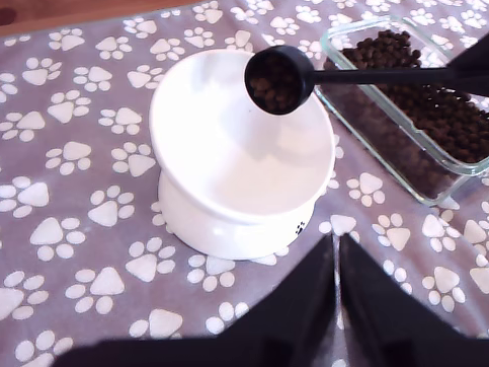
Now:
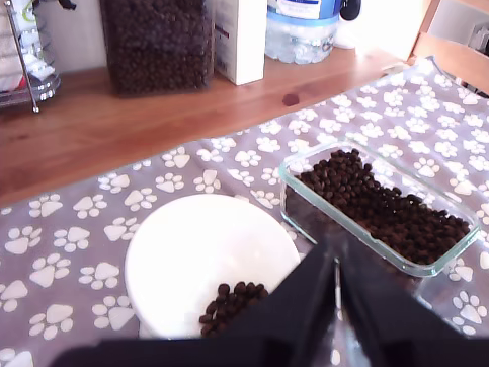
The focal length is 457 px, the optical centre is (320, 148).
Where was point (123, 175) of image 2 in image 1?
[150, 21]
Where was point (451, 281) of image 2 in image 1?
[482, 185]
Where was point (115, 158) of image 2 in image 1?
[143, 2]
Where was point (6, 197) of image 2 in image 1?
[25, 24]
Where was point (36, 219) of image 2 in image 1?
[56, 52]
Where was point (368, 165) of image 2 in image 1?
[416, 52]
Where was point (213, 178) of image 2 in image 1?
[245, 41]
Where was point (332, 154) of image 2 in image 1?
[380, 33]
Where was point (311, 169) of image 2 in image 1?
[354, 47]
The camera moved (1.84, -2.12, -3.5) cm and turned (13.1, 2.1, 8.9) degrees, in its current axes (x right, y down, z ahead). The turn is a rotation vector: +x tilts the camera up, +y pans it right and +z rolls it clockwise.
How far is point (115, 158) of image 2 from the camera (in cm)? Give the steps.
Same point in image 1: (143, 2)
Lens distortion: small
Without the rotation = (143, 2) rotated by (-13.1, -2.1, -8.9) degrees = (119, 139)
Parallax in y = 139 - 158 = -19 px
Pixels from centre = 139 - 148 = -9 px
Depth = (focal length * move down - pixels from centre * move ahead) / parallax = (457 * (-2.12) - (-9) * (-3.5)) / (-19) = (-968.84 - 31.5) / (-19) = -1000.34 / (-19) = 52.6 cm
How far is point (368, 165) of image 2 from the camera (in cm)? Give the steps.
Same point in image 1: (416, 52)
Lens distortion: small
Without the rotation = (416, 52) rotated by (-13.1, -2.1, -8.9) degrees = (389, 146)
Parallax in x = 389 - 368 = 21 px
Pixels from centre = 389 - 320 = 69 px
Depth = (focal length * move right - pixels from centre * move ahead) / parallax = (457 * 1.84 - 69 * (-3.5)) / 21 = (840.88 - (-241.5)) / 21 = 1082.38 / 21 = 51.5 cm
